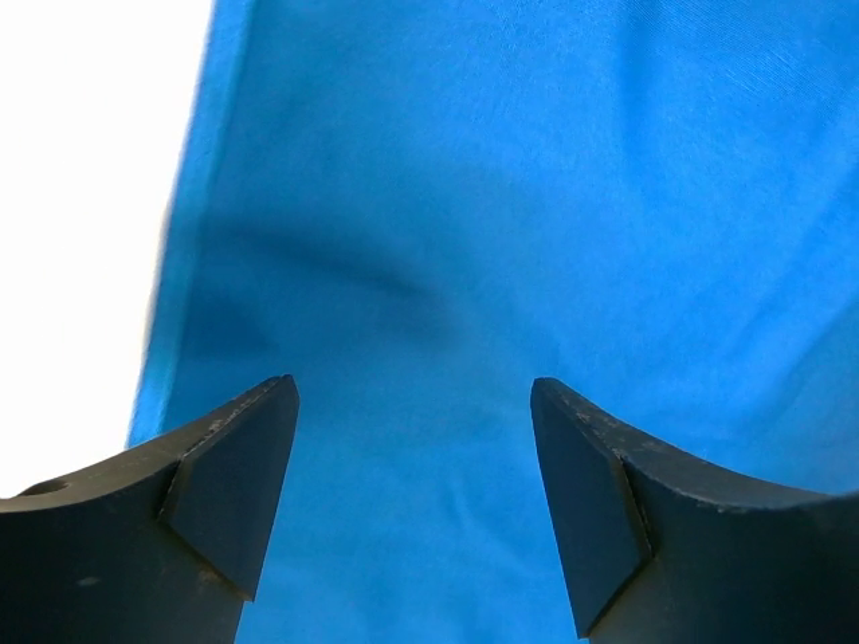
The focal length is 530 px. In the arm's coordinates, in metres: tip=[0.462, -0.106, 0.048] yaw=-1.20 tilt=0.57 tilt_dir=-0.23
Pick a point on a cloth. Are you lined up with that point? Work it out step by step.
Cloth: pixel (448, 201)
Spot straight below the gripper: (385, 343)
Error right in the picture ≈ 0.022 m
Error up in the picture ≈ 0.045 m
Picture right, in the arm's axes = (cos(yaw), sin(yaw)) = (cos(-1.20), sin(-1.20)) = (0.362, -0.932)
Picture up, in the arm's axes = (-sin(yaw), cos(yaw)) = (0.932, 0.362)
Move = error right × picture right + error up × picture up = 0.022 × (0.362, -0.932) + 0.045 × (0.932, 0.362) = (0.050, -0.004) m
Goal = tip + move = (0.462, -0.106) + (0.050, -0.004) = (0.512, -0.110) m
Distance to move = √(0.050² + (-0.004)²) = 0.050 m
Lined up (within 0.02 m)? 0.050 ≥ 0.02, so no
